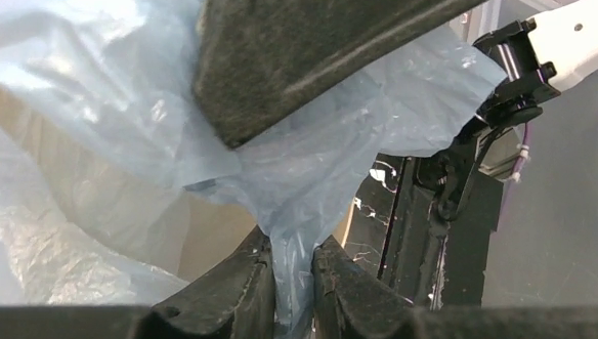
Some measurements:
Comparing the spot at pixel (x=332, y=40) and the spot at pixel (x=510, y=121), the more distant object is the spot at pixel (x=510, y=121).
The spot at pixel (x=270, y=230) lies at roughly 0.118 metres from the camera.
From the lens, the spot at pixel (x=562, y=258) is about 0.522 metres away.
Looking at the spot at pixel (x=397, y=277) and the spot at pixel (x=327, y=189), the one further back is the spot at pixel (x=397, y=277).
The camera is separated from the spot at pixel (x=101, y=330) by 0.032 metres.
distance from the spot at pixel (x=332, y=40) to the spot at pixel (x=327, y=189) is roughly 0.051 metres
